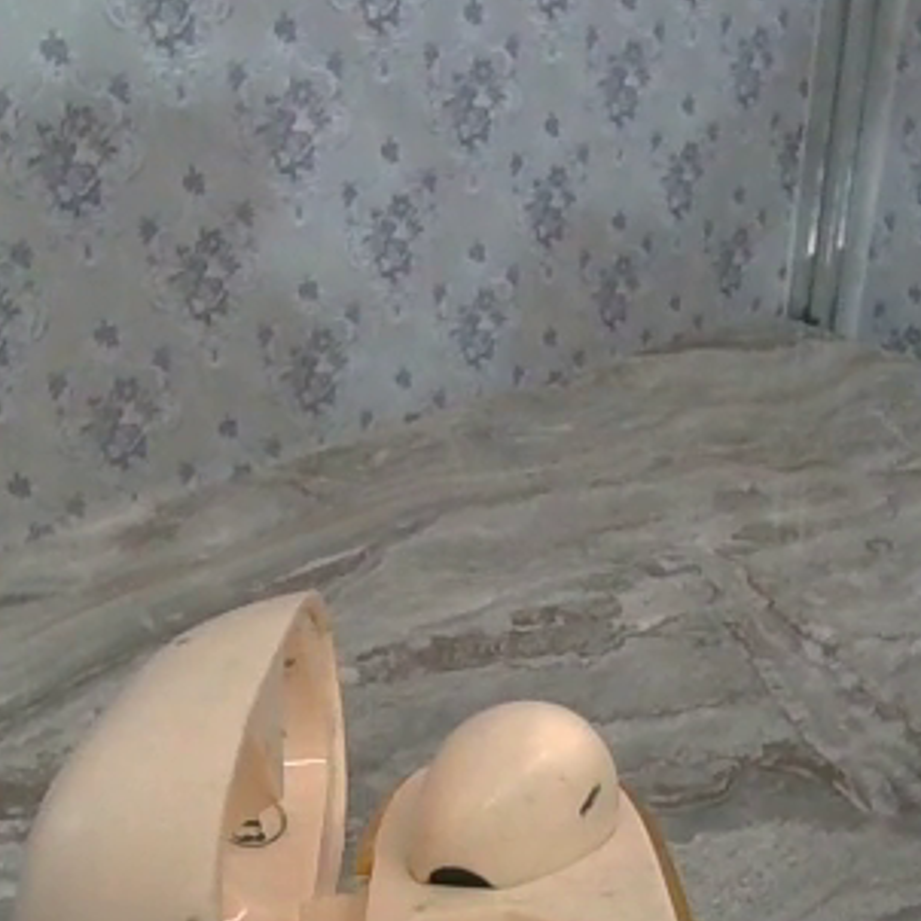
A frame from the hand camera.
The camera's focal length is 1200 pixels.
Does the earbud at (523, 785) miss out on being the more distant of it and the lid at (175, 904) from the lens?
no

If this were one lens of a stereo pair, which would show the smaller disparity between left and right images: the lid at (175, 904) or the earbud at (523, 785)?
the earbud

